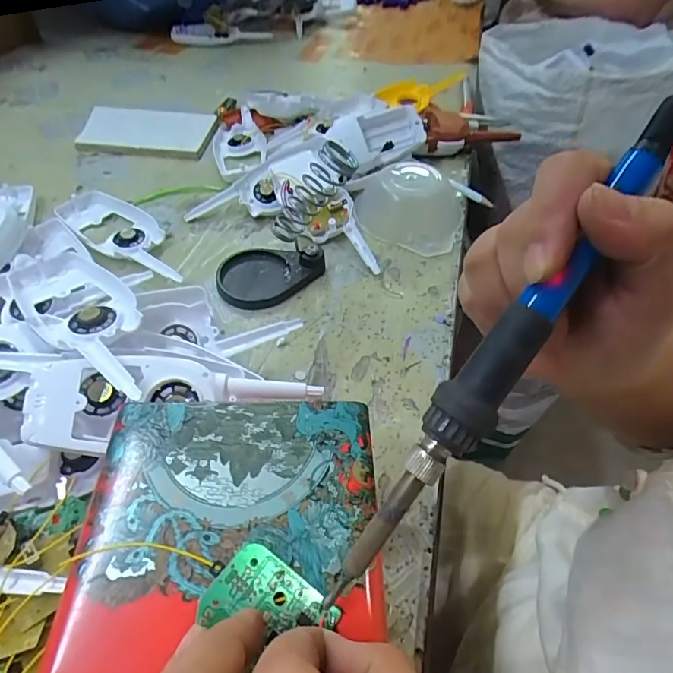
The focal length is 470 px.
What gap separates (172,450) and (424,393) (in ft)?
0.631

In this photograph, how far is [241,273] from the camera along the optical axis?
416mm

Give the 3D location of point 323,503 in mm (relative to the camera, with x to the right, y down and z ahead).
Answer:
(-5, 68, 193)

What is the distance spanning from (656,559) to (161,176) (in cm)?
54.4

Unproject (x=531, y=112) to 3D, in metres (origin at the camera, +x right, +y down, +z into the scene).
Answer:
(0.251, -0.289, 0.608)

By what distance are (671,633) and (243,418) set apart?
0.188 m

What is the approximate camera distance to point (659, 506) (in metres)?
0.218

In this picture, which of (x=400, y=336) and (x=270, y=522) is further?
(x=400, y=336)

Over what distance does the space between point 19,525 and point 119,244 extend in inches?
10.21

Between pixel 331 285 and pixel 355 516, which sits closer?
pixel 355 516

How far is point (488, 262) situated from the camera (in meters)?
0.179

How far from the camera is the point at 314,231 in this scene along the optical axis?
449 mm

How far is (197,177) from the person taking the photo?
521 millimetres

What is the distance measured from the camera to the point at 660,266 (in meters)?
0.149

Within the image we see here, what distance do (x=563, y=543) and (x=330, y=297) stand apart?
24.8 centimetres

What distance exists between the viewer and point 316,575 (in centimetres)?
17.6

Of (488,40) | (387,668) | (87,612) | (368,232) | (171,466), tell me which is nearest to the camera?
(387,668)

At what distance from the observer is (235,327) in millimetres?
380

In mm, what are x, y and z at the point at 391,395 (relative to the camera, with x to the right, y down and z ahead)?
(40, 42, 339)

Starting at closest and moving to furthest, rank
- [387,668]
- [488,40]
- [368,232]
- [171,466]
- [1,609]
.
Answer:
[387,668]
[171,466]
[1,609]
[368,232]
[488,40]

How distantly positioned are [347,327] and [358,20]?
2.853ft

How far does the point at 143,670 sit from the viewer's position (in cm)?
15.7

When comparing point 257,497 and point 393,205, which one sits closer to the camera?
point 257,497
